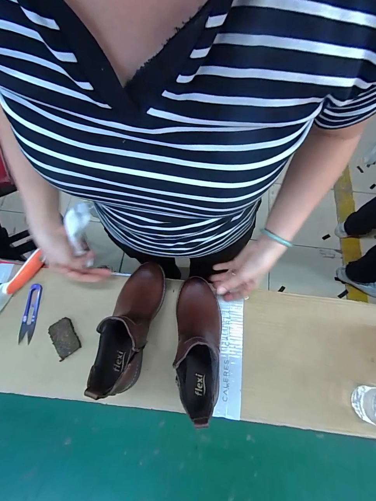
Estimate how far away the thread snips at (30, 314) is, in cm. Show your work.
Edge pixels: (33, 284), (20, 344)
Actual size ~ 12.7 cm
Size in pixels = sqrt((33 - 20)**2 + (344 - 284)**2) = 61 px
Focal length ~ 250 px
Distance = focal length * actual size / size in pixels = 250 * 12.7 / 61 = 52.0 cm
